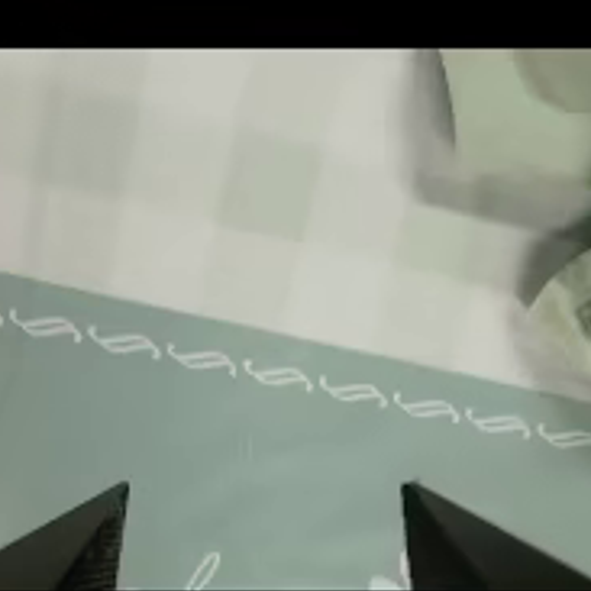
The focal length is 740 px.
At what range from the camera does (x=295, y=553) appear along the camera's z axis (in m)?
0.349

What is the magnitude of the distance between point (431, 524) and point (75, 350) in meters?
0.206

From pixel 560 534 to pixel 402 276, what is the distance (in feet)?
0.493

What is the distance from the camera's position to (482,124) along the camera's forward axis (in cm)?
32.8

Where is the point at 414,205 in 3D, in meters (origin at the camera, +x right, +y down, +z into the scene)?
(0.052, -0.039, 0.331)

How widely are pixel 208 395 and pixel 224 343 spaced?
0.083ft

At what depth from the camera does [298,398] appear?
1.111 ft

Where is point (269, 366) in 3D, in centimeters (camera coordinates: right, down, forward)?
(-1.2, 3.2, 33.5)

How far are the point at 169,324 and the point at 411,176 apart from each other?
0.124 meters

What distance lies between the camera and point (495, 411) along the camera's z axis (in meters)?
0.348

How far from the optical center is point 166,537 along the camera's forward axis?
34.3 cm

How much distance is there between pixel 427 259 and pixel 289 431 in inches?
3.94

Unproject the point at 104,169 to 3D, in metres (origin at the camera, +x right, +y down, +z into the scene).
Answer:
(-0.081, -0.053, 0.316)

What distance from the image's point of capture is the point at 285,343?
1.098ft

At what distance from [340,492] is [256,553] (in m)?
0.051

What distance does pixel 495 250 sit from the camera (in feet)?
1.108

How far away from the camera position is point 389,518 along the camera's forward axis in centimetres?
35.0

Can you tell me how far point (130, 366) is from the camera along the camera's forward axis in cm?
33.0
